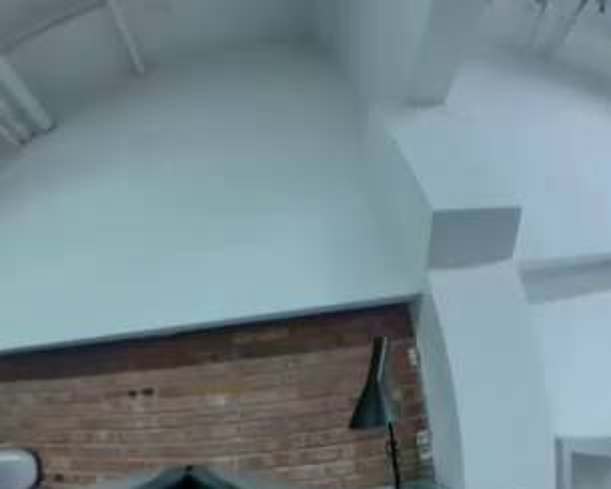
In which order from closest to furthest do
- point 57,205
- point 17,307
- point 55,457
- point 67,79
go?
1. point 55,457
2. point 17,307
3. point 57,205
4. point 67,79

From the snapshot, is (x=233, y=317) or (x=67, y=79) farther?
(x=67, y=79)

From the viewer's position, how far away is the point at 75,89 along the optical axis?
60.10 inches

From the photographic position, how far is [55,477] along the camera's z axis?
66.3 cm

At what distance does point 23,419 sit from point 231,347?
1005 mm

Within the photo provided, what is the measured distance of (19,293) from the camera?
0.89 metres

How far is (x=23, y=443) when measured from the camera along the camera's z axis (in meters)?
0.69

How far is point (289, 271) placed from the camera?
1.07 metres

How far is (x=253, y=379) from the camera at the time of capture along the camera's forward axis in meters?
1.00

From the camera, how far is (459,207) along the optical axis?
102.9cm

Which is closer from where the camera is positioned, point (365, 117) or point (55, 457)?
point (55, 457)

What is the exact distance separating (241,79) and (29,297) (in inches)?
59.80

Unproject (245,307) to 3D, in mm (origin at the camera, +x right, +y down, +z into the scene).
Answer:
(-196, 209, 991)

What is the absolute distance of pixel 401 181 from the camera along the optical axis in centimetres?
115.8

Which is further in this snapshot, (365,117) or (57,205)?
(365,117)

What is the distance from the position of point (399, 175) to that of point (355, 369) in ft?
2.34

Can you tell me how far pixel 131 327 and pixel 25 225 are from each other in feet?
2.77

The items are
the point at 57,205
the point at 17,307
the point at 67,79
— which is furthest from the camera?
the point at 67,79

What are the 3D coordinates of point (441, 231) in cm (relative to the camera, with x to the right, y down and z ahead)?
(44.8, -5.3, 104.5)

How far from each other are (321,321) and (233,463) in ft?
2.02

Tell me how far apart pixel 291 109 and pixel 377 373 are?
1.21 m

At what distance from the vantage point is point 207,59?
1678 millimetres

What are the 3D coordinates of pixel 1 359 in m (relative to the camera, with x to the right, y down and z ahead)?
(-1.376, 0.472, 0.840)
